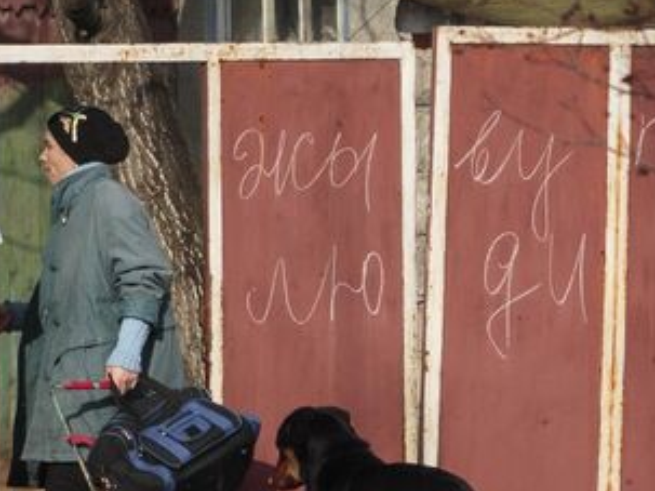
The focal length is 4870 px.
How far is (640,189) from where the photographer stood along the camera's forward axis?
1803cm

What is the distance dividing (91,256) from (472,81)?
1.67 meters

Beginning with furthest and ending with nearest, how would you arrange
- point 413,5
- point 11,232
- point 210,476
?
point 11,232
point 413,5
point 210,476

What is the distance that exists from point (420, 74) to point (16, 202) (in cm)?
732

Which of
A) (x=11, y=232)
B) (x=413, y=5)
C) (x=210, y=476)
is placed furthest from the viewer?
(x=11, y=232)

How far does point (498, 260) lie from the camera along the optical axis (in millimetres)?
17839

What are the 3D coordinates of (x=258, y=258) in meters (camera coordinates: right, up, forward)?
(-0.25, -0.05, 17.35)

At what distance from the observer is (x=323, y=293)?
57.3ft

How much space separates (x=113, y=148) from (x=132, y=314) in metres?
0.88

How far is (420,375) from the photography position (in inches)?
706

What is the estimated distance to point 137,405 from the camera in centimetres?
1639

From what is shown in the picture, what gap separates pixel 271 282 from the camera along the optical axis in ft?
57.0

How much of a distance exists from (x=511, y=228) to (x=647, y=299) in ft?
2.09

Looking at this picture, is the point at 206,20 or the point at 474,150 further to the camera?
the point at 206,20

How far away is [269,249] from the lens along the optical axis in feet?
57.0

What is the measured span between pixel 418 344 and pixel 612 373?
1.14 m

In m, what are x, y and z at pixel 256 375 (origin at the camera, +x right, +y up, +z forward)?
(-0.26, -0.46, 17.43)

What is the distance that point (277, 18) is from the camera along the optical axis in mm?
31334

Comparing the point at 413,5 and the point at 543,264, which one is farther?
the point at 413,5

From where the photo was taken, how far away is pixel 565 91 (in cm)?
1783

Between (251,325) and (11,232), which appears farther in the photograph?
(11,232)

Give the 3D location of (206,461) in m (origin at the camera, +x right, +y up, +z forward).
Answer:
(-0.39, -0.70, 15.85)

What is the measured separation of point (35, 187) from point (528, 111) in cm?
1294
